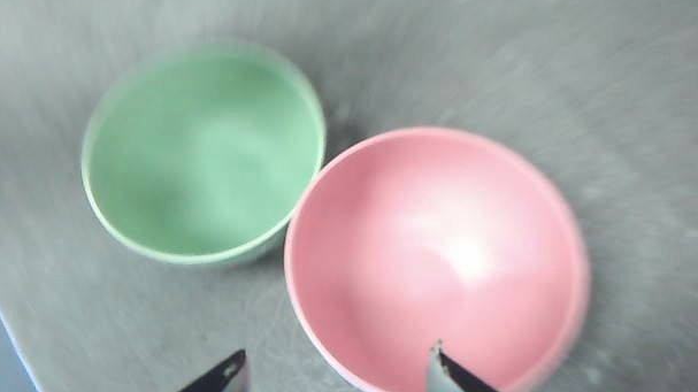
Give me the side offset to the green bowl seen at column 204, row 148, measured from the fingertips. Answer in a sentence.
The side offset from the fingertips to the green bowl works out to 10.3 cm left.
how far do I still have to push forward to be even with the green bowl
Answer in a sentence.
Along the tool axis, the green bowl sits beyond the tool tip by 29.0 cm.
